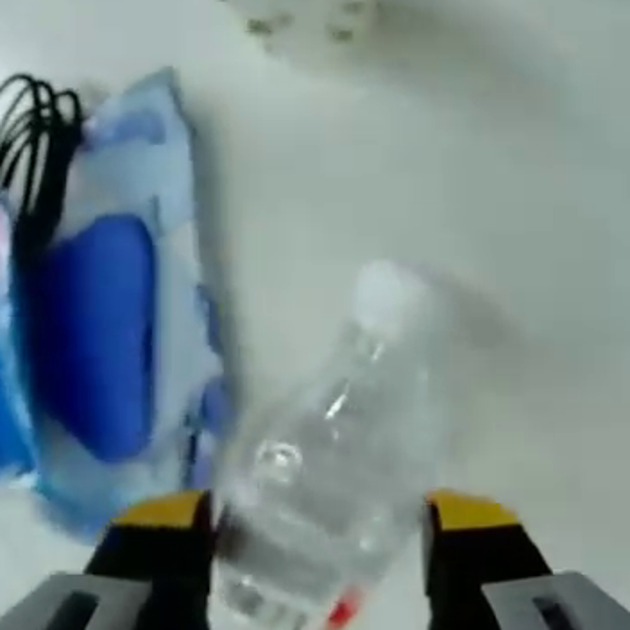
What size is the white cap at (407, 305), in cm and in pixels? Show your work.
Actual size ≈ 3.0 cm
Opposite edges: (355, 290), (438, 314)
Size in pixels = √((438 - 355)² + (314 - 290)²) = 86 px
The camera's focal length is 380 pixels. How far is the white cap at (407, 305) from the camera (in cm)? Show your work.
Distance = focal length · actual size / size in pixels = 380 · 3.0 / 86 = 13.3 cm
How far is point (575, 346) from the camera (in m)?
0.114
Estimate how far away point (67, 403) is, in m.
0.148
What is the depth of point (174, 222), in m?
0.132
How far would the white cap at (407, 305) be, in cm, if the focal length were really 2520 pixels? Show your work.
Distance = focal length · actual size / size in pixels = 2520 · 3.0 / 86 = 87.9 cm
